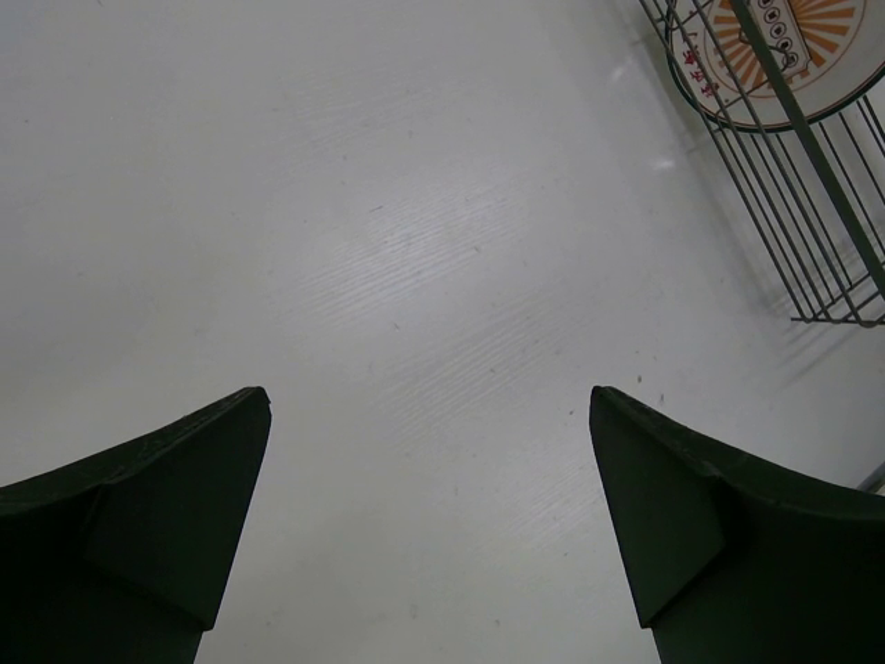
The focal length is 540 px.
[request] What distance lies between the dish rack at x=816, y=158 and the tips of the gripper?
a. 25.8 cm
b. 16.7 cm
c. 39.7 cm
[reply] c.
